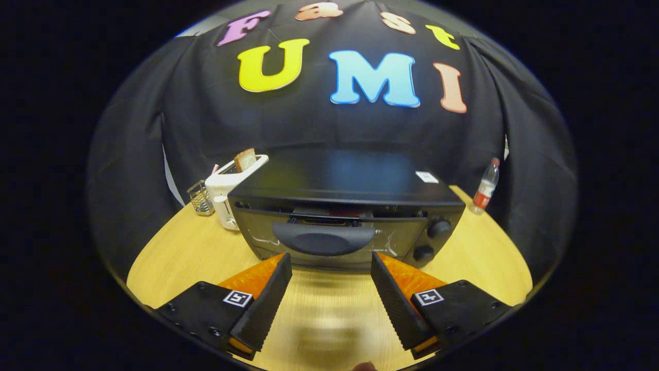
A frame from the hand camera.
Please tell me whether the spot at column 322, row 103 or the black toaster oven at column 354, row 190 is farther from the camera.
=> The spot at column 322, row 103
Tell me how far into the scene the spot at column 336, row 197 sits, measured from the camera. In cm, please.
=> 19.9 cm
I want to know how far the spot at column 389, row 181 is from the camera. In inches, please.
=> 9.6 in
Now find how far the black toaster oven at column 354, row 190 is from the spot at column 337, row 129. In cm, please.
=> 52.1 cm
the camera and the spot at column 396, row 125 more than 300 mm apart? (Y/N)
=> Y
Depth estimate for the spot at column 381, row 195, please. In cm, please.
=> 20.6 cm
